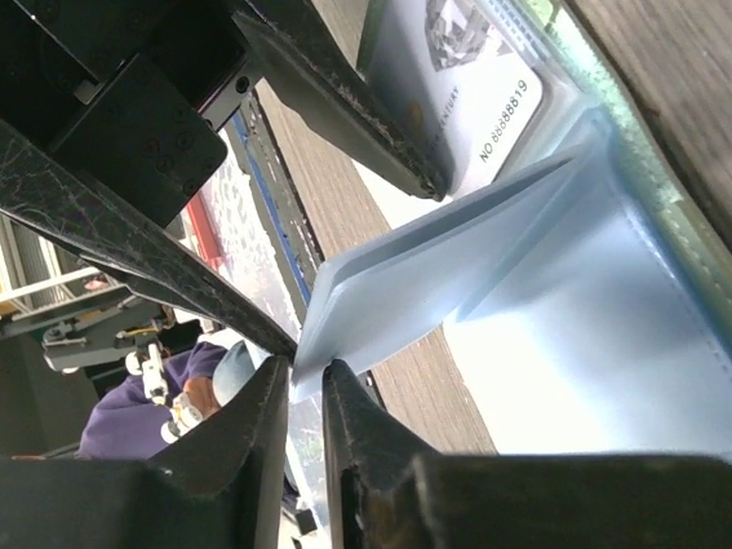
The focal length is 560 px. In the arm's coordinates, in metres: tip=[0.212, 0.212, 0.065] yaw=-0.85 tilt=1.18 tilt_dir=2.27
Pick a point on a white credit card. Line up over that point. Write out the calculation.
White credit card: pixel (451, 80)
Going straight down, the gripper lands at: (389, 341)
Offset right in the image ≈ -0.027 m, ignoring height (the point only appears right of the landing spot because of the viewpoint)
Offset up in the image ≈ 0.059 m
Image right, in the arm's axes = (cos(yaw), sin(yaw)) = (cos(-0.85), sin(-0.85)) = (0.660, -0.751)
Image up, in the arm's axes = (-sin(yaw), cos(yaw)) = (0.751, 0.660)
Move = offset right · image right + offset up · image up = -0.027 · (0.660, -0.751) + 0.059 · (0.751, 0.660) = (0.026, 0.059) m
Goal = tip + move = (0.212, 0.212) + (0.026, 0.059) = (0.238, 0.271) m
Distance to move = √(0.026² + 0.059²) = 0.064 m
Lined up already (within 0.02 m)? 0.064 ≥ 0.02, so no
